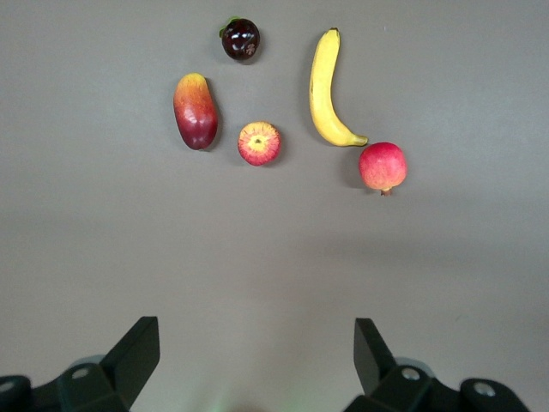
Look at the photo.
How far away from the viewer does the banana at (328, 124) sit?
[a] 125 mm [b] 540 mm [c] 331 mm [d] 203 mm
[b]
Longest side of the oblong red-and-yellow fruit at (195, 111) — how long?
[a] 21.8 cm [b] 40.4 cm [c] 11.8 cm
[c]
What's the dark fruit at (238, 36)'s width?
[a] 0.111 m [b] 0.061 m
[b]
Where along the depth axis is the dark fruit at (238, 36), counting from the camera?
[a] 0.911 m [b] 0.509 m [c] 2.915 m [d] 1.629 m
[b]
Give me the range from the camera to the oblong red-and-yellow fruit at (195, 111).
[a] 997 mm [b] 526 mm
[b]
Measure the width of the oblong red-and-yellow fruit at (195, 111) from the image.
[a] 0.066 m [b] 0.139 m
[a]
